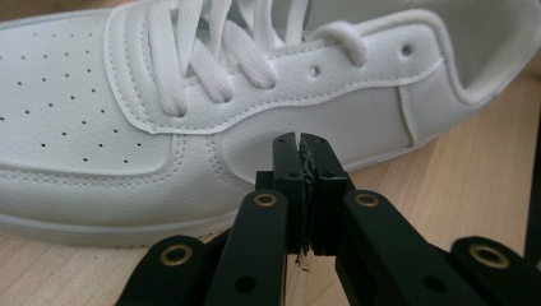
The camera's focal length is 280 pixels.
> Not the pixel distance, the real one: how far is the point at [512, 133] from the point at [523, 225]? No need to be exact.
85 millimeters
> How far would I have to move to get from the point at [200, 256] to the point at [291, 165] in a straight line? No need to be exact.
39 millimeters
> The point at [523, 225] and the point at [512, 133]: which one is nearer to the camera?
the point at [523, 225]
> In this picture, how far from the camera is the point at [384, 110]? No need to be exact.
133 millimeters
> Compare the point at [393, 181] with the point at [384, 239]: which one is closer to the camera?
the point at [384, 239]
